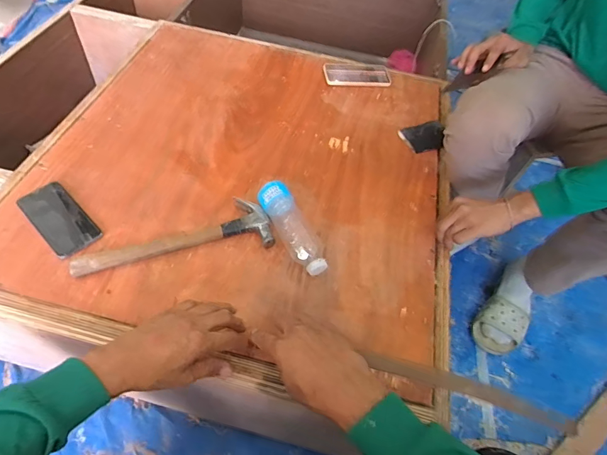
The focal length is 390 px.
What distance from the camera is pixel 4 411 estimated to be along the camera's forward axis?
0.353 meters

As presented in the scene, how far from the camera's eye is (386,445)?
36.0 cm

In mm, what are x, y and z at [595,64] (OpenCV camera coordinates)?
(569, -318, 782)

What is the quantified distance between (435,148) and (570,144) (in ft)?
0.861

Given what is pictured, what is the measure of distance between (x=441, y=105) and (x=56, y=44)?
1.017 m

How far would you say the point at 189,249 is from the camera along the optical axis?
2.125 feet

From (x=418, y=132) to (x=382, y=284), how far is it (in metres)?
0.397

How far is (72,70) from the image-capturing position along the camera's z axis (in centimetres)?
107.7

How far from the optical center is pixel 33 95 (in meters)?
0.962

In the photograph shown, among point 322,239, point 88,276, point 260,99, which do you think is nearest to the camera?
point 88,276

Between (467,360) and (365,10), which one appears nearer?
(467,360)

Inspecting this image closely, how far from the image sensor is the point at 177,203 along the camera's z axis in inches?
27.78

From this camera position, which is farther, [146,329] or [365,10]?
[365,10]

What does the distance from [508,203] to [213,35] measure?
826 mm

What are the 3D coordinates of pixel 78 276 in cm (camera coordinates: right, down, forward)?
(-34.4, 7.5, 59.3)

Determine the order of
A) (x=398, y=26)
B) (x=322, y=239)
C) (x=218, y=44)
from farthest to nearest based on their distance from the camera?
1. (x=398, y=26)
2. (x=218, y=44)
3. (x=322, y=239)

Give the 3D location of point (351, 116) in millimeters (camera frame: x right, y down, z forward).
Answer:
(109, -253, 902)

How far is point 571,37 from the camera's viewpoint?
809 millimetres

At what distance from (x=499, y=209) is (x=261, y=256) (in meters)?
0.388

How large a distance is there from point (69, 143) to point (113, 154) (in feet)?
0.298

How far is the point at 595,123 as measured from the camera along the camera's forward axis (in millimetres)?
780

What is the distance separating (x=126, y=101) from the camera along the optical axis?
85.0 centimetres

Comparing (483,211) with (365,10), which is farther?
(365,10)
